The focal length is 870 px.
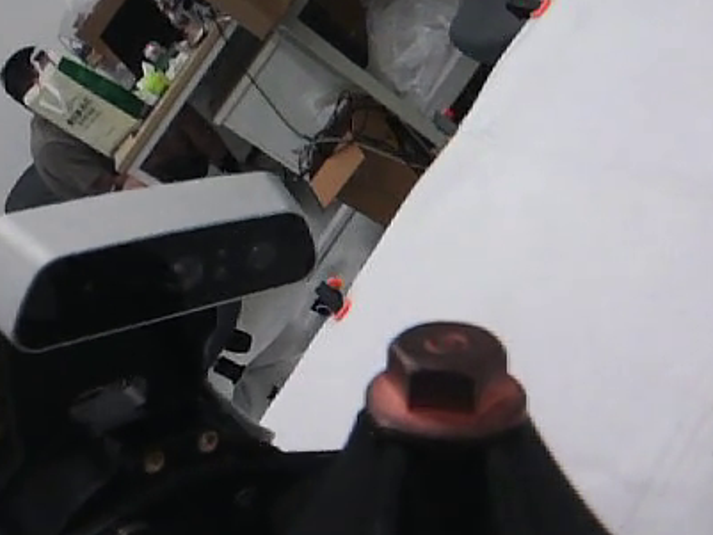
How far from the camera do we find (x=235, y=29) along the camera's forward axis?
2534mm

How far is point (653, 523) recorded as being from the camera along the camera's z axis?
0.334 m

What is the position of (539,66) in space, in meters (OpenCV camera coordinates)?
(0.133, -0.146, 0.619)

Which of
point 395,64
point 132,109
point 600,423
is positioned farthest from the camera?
point 132,109

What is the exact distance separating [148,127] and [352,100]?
2.031ft

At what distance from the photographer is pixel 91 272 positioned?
17.0cm

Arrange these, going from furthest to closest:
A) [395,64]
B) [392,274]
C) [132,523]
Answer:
[395,64]
[392,274]
[132,523]

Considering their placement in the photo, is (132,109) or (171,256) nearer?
(171,256)

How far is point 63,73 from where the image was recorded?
8.680ft

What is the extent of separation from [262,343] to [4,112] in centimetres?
147.3

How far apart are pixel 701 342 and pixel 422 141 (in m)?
1.982

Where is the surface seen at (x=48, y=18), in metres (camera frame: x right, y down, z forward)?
(-1.129, -0.922, 3.305)

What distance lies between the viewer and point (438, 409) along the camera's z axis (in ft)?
0.338

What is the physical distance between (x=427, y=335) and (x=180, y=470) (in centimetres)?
7.0

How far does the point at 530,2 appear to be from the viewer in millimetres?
681

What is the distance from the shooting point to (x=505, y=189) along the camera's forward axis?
1.855 feet

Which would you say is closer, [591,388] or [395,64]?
[591,388]

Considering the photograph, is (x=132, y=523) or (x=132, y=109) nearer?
(x=132, y=523)

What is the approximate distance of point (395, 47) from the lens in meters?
2.296

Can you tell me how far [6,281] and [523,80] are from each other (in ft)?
1.689

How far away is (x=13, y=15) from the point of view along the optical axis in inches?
129.27

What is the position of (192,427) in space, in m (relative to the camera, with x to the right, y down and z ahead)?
(-0.031, 0.030, 0.174)

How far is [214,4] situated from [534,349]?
167.9cm
